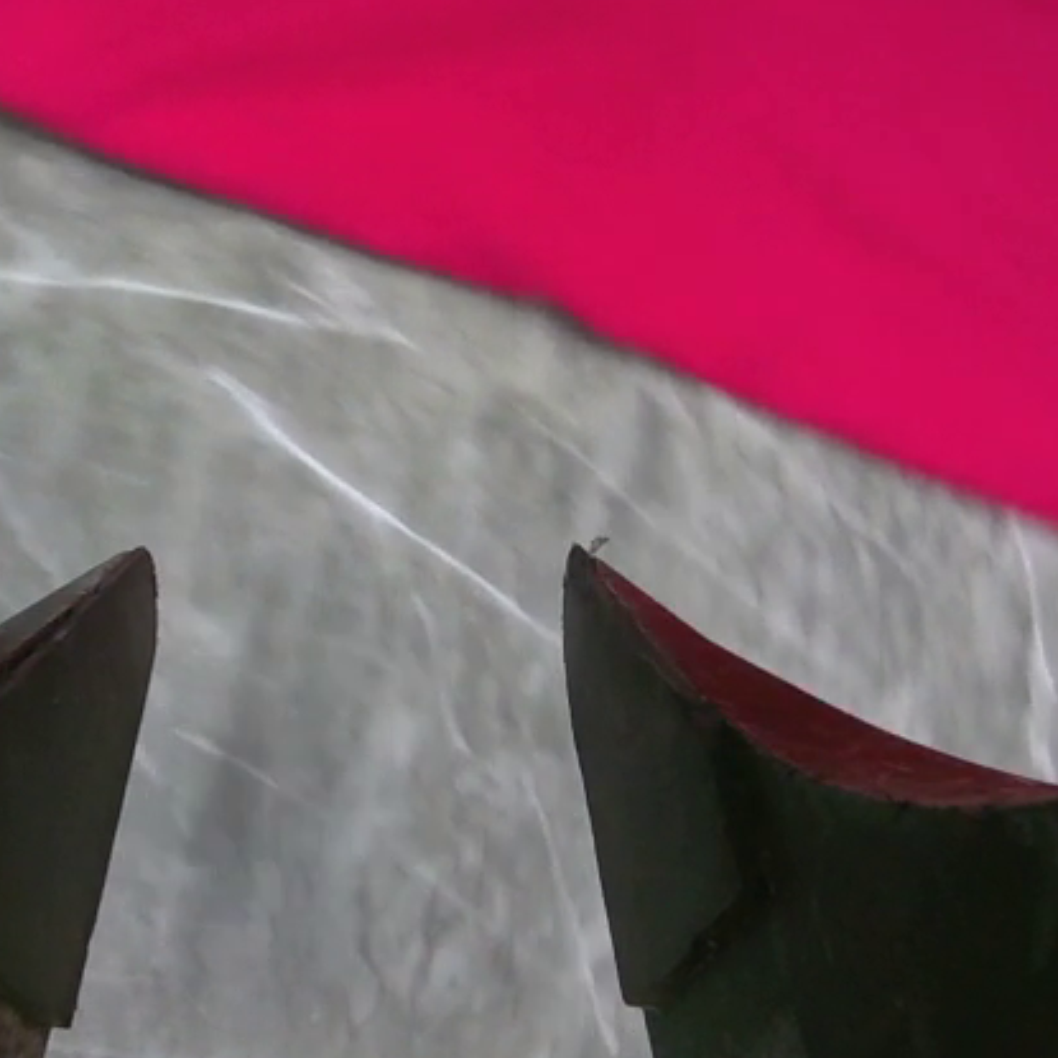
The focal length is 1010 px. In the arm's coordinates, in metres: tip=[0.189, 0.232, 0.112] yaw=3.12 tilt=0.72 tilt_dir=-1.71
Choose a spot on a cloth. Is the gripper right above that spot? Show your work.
Cloth: pixel (819, 121)
Where the gripper would land: (331, 462)
Gap right in the picture ≈ 0.119 m
Gap up in the picture ≈ 0.084 m
Picture right, in the arm's axes = (cos(yaw), sin(yaw)) = (cos(3.12), sin(3.12)) = (-1.000, 0.022)
Picture up, in the arm's axes = (-sin(yaw), cos(yaw)) = (-0.022, -1.000)
Move = gap right × picture right + gap up × picture up = 0.119 × (-1.000, 0.022) + 0.084 × (-0.022, -1.000) = (-0.121, -0.081) m
Goal = tip + move = (0.189, 0.232) + (-0.121, -0.081) = (0.068, 0.151) m
Distance to move = √((-0.121)² + (-0.081)²) = 0.146 m
Lined up (within 0.02 m)? 0.146 ≥ 0.02, so no
